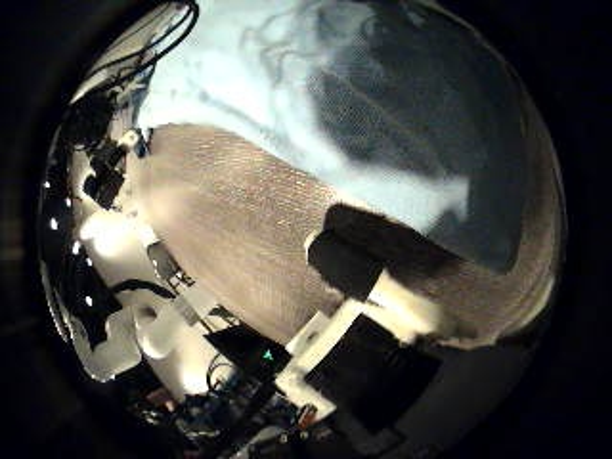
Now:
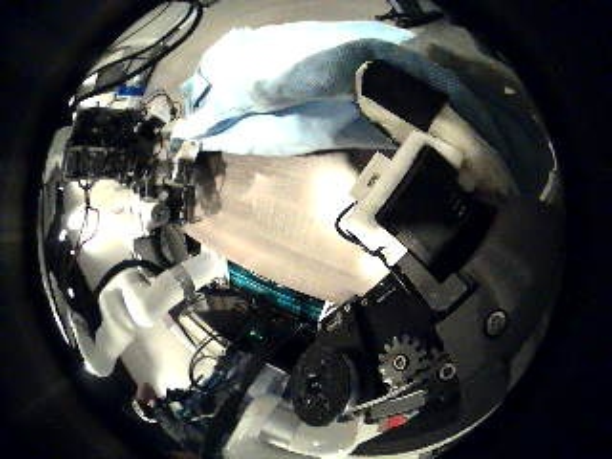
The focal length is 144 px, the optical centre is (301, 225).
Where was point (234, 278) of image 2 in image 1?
hidden
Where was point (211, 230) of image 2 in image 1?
[198, 275]
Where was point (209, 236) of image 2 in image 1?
[198, 279]
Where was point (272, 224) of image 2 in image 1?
[254, 301]
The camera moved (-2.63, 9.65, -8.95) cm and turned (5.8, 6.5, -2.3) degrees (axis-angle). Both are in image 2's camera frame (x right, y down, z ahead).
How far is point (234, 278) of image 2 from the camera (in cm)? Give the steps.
In image 1: hidden, so can't triangulate
Depth by eye ≈ 44.1 cm
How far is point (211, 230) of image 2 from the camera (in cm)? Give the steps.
In image 1: (198, 275)
Lens distortion: too large to triangulate
Depth by eye ≈ 28.1 cm
